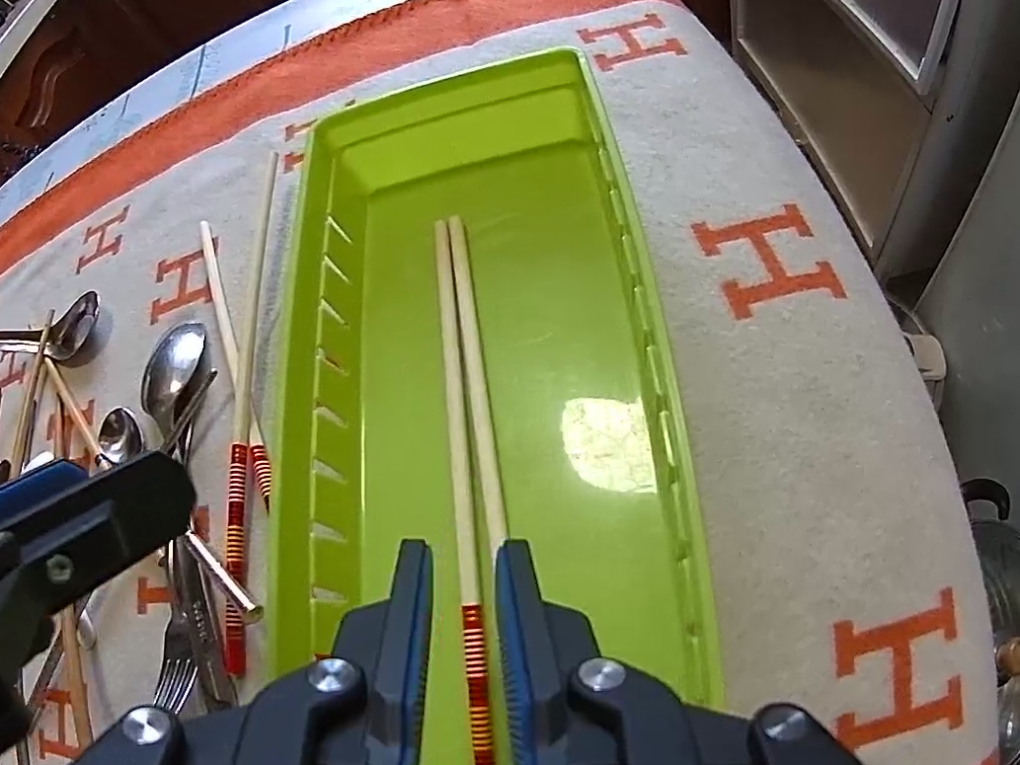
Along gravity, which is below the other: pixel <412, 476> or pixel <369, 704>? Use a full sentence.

Of pixel <412, 476> and pixel <369, 704>, pixel <412, 476> is lower.

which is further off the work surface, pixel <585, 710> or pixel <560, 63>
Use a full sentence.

The one that's higher is pixel <585, 710>.

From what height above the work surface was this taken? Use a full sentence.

The camera is 18.7 cm above the work surface.

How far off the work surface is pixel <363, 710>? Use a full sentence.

Pixel <363, 710> is 11.0 cm above the work surface.

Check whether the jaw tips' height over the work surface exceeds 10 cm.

Nope

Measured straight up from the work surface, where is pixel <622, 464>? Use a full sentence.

Pixel <622, 464> is 0.0 cm above the work surface.

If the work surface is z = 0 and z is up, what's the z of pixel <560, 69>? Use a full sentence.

Relative to the work surface, the height of pixel <560, 69> is 3.8 cm.

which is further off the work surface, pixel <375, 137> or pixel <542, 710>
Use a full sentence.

Of pixel <375, 137> and pixel <542, 710>, pixel <542, 710> is higher.

